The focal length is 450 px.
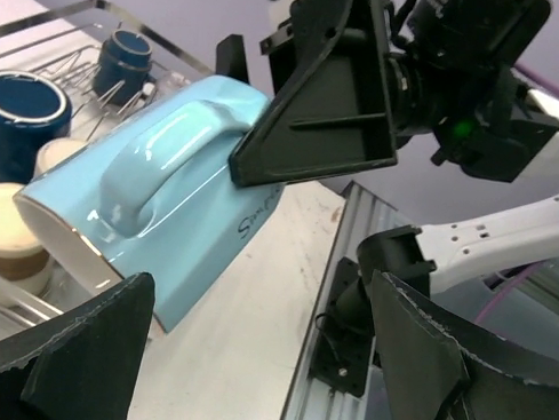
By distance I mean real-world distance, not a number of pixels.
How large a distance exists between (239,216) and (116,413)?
93 millimetres

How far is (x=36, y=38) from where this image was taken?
648 millimetres

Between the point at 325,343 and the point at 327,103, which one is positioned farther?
the point at 325,343

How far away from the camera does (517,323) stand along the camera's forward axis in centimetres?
77.3

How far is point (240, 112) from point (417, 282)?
0.330 metres

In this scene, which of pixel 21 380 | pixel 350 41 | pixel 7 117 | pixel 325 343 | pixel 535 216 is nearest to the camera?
pixel 21 380

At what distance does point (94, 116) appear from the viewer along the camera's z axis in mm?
601

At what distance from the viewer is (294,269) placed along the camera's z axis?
0.601 m

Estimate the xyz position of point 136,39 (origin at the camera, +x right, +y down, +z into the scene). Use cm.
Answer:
(-18.3, -21.7, 57.9)

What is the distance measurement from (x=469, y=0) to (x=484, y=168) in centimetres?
11.8

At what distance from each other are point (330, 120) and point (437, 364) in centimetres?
13.6

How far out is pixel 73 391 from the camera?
0.090m

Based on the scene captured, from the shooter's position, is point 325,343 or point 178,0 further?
point 178,0

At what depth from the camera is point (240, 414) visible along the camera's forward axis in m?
0.431

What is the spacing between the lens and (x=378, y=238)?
0.493 metres

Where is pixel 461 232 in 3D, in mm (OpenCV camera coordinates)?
(194, 25, 471)

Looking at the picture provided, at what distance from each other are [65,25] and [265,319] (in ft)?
1.811

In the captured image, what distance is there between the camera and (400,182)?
30.61 inches

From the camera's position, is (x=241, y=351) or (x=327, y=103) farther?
(x=241, y=351)

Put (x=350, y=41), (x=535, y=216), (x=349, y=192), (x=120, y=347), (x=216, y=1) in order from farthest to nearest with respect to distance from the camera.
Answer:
(x=349, y=192) > (x=216, y=1) > (x=535, y=216) > (x=350, y=41) > (x=120, y=347)

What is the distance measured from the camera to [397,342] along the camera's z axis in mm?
123

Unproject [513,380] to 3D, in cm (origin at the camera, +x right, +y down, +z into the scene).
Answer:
(3.7, 2.7, 6.9)

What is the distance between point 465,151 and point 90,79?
0.541 metres
